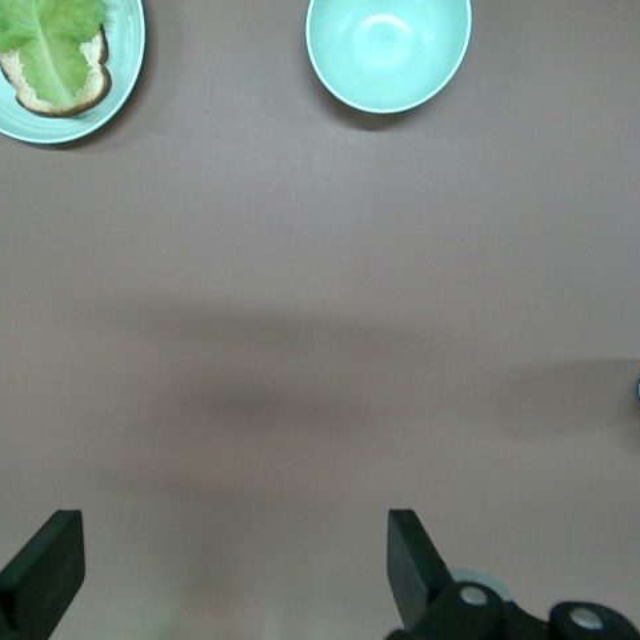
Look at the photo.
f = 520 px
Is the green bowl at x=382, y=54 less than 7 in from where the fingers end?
no
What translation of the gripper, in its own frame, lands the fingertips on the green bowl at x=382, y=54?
right: 4.4 in, up: 11.1 in, forward: 13.0 in
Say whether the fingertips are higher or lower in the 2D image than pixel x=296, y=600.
higher
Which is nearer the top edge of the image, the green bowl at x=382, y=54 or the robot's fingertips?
the green bowl at x=382, y=54
